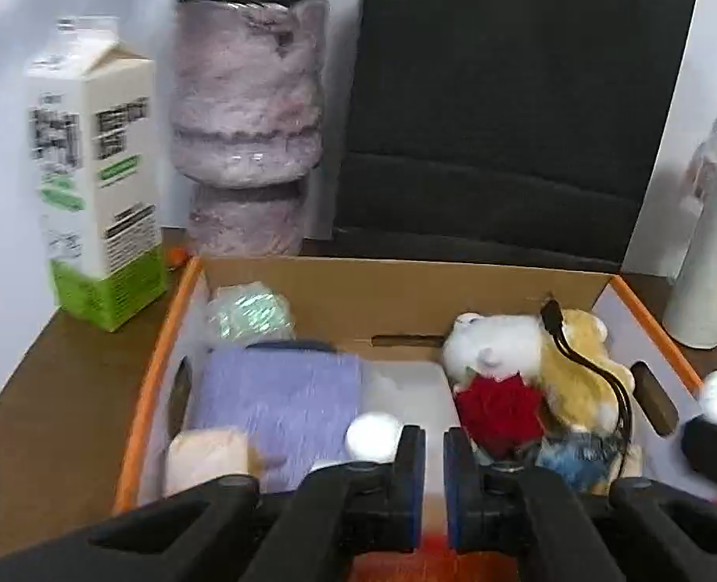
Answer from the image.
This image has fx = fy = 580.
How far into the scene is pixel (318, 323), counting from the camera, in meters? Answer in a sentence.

The camera is separated from pixel (318, 323) by 0.433 m.

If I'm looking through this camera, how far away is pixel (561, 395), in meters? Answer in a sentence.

The scene depth at pixel (561, 395) is 0.359 m.

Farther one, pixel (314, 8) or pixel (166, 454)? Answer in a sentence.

Of pixel (314, 8) and pixel (166, 454), the more distant from the viewpoint is pixel (314, 8).

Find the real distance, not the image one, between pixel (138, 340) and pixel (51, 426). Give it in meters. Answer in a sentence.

Taking depth into account, pixel (138, 340) and pixel (51, 426) are 0.104 m apart.

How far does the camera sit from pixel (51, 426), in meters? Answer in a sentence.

The distance from the camera to pixel (51, 426) comes out to 0.341 m.

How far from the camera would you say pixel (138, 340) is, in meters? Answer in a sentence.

The camera is separated from pixel (138, 340) by 0.425 m.

